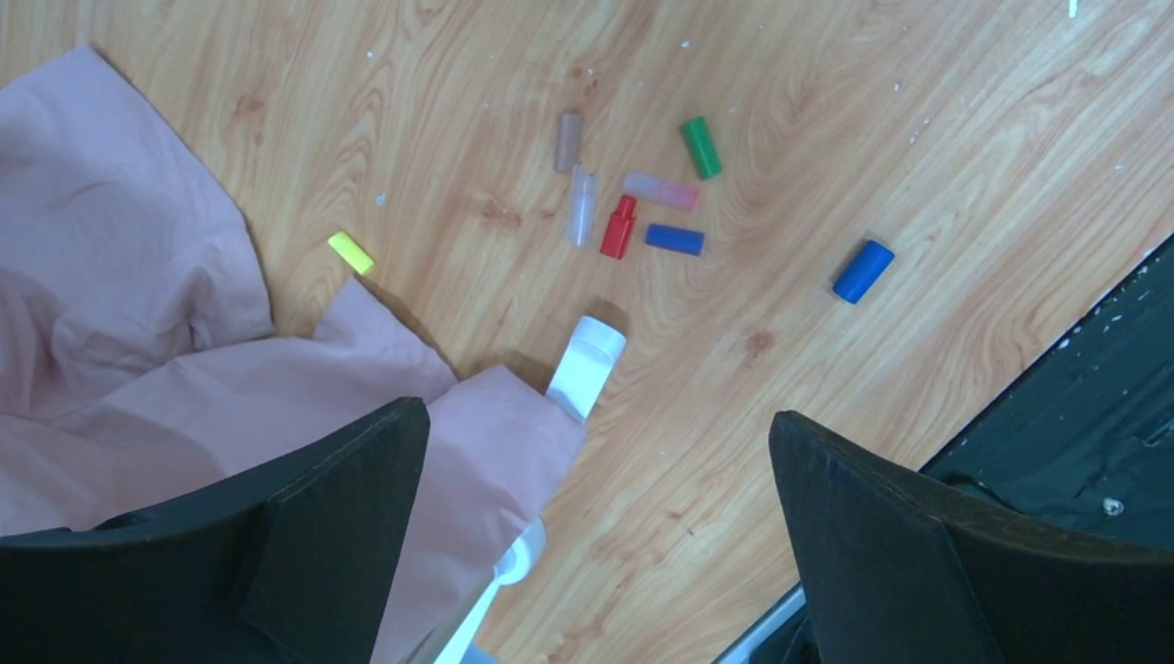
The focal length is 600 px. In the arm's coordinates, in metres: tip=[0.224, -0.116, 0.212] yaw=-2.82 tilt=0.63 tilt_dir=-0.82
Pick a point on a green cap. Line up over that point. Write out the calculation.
Green cap: at (695, 130)
Spot straight below the gripper: (705, 267)
Error right in the picture ≈ -0.008 m
Error up in the picture ≈ 0.071 m
Picture right, in the arm's axes = (cos(yaw), sin(yaw)) = (cos(-2.82), sin(-2.82)) = (-0.949, -0.316)
Picture up, in the arm's axes = (-sin(yaw), cos(yaw)) = (0.316, -0.949)
Move = error right × picture right + error up × picture up = -0.008 × (-0.949, -0.316) + 0.071 × (0.316, -0.949) = (0.030, -0.065) m
Target = tip + move = (0.224, -0.116) + (0.030, -0.065) = (0.254, -0.181) m
Length of the move = √(0.030² + (-0.065)²) = 0.072 m
Already lined up (within 0.02 m)? 0.072 ≥ 0.02, so no
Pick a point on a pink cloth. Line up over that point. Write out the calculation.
Pink cloth: at (157, 400)
Spot straight below the gripper: (705, 267)
Error right in the picture ≈ -0.346 m
Error up in the picture ≈ -0.101 m
Picture right, in the arm's axes = (cos(yaw), sin(yaw)) = (cos(-2.82), sin(-2.82)) = (-0.949, -0.316)
Picture up, in the arm's axes = (-sin(yaw), cos(yaw)) = (0.316, -0.949)
Move = error right × picture right + error up × picture up = -0.346 × (-0.949, -0.316) + (-0.101) × (0.316, -0.949) = (0.296, 0.205) m
Target = tip + move = (0.224, -0.116) + (0.296, 0.205) = (0.520, 0.089) m
Length of the move = √(0.296² + 0.205²) = 0.360 m
Already lined up (within 0.02 m)? 0.360 ≥ 0.02, so no
